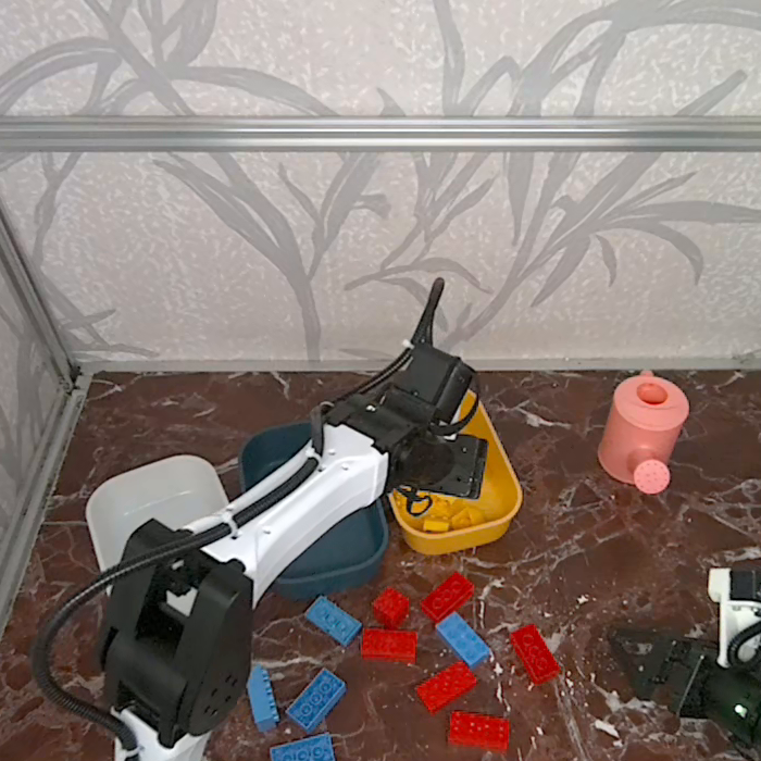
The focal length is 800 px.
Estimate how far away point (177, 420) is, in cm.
117.1
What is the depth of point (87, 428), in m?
1.16
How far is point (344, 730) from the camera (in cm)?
87.6
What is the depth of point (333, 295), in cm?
117.8
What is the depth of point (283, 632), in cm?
95.7
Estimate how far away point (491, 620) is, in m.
0.96
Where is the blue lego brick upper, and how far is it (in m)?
(337, 621), 0.959 m
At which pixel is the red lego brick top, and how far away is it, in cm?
(439, 606), 95.2 cm
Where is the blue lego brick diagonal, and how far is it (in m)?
(317, 699), 0.883 m
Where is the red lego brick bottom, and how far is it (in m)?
(483, 732), 0.859 m
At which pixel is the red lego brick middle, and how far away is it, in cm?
(458, 681), 89.6 cm
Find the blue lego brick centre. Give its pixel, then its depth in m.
(470, 645), 0.926 m
